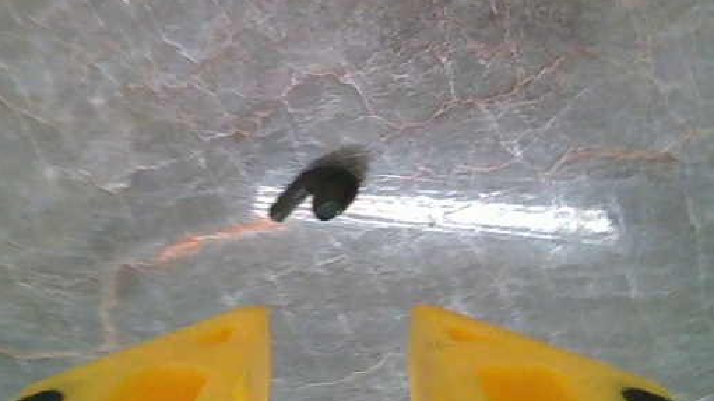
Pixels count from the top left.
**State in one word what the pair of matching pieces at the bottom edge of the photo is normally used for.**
Gripping

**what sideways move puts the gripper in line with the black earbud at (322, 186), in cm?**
0.5 to the left

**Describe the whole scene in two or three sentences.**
A small black object, which looks like an earbud, lies on a grey marble-patterned surface with white and orange-brown veins. A bright streak of reflected light crosses the surface beside it. Two yellow gripper fingers reach in from the bottom edge.

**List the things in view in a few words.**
Small black object, marbled surface, yellow gripper fingers

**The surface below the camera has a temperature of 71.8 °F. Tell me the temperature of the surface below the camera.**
The surface is at 71.8 °F.

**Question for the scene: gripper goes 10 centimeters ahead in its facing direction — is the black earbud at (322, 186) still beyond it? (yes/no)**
No

